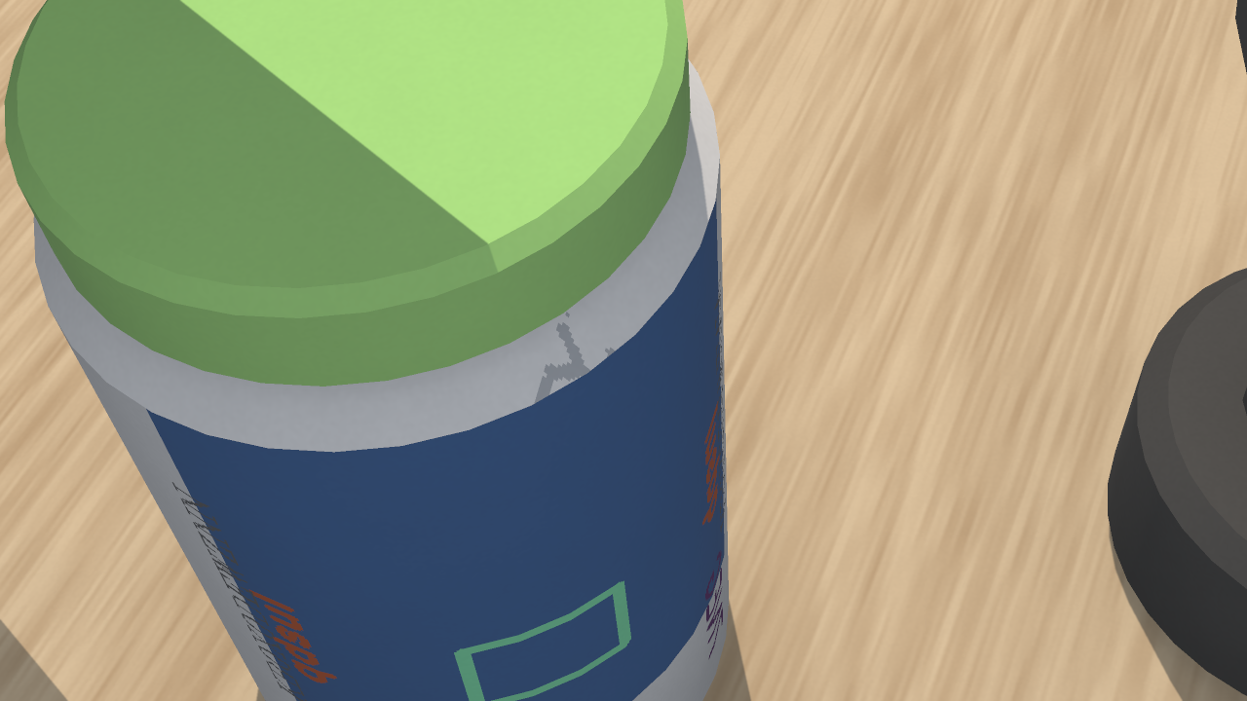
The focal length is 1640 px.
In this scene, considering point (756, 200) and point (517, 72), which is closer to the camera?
point (517, 72)

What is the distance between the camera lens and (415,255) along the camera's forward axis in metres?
0.155

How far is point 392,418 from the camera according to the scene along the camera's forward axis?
16.6cm

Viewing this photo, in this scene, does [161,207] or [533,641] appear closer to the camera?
[161,207]

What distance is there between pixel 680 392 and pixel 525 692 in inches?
2.00

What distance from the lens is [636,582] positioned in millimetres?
211

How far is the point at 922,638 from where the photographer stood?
0.896ft

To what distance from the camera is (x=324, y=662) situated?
20.9 cm

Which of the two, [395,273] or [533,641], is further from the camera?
[533,641]

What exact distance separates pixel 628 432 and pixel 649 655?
0.055m

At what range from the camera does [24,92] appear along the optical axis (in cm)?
17.2

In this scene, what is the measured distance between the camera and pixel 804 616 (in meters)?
0.277

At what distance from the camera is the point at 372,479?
17.1 centimetres

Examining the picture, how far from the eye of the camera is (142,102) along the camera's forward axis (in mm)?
170

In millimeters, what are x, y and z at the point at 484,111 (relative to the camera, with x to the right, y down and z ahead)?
(-14, -24, 166)

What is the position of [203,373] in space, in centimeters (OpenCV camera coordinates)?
(-4.3, 0.2, 16.8)

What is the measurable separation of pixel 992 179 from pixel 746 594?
0.107 meters

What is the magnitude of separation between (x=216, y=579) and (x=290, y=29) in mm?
72

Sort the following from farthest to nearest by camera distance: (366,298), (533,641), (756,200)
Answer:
(756,200) > (533,641) > (366,298)

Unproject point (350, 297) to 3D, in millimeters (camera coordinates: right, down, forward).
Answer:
(-26, -5, 153)

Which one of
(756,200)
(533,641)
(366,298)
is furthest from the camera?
(756,200)

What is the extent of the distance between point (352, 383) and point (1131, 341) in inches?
7.43

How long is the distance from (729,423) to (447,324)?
0.148m
